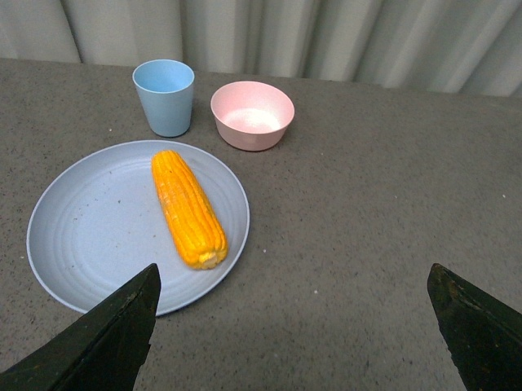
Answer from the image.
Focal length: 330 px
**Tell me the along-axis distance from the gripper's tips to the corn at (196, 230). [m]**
~0.181 m

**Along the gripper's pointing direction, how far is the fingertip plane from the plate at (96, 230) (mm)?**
~210 mm

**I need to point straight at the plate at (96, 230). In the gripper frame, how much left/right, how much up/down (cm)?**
left by 18.7 cm and down by 13.5 cm

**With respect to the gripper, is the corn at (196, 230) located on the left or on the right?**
left

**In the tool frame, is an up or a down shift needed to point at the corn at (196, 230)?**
down

